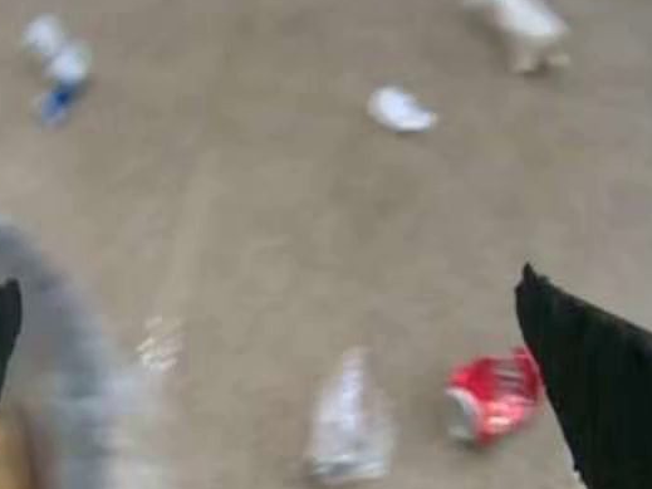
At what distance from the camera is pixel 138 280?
83.0 cm

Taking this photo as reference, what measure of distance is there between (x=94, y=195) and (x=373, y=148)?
0.478 meters

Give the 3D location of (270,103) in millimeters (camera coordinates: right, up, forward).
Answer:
(-105, 192, 1132)

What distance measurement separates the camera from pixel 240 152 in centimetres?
103.1

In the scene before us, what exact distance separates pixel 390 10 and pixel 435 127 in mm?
331

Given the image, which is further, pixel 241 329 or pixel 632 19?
pixel 632 19

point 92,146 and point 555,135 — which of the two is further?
point 555,135

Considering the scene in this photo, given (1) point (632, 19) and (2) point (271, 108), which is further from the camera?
(1) point (632, 19)

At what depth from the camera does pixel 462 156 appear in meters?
1.124

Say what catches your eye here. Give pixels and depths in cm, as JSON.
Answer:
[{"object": "crushed red can", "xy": [495, 396], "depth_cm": 77.5}]

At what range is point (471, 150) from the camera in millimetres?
1139

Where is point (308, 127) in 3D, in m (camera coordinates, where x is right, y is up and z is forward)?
(-0.036, 0.154, 1.104)

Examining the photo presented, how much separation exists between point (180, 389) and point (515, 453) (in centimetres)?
41.6

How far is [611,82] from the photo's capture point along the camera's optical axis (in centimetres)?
135.3

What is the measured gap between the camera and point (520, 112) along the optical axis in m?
1.240

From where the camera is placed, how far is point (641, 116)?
1.291m

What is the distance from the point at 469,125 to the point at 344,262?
39.0 cm

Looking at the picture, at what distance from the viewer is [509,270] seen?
3.144 feet
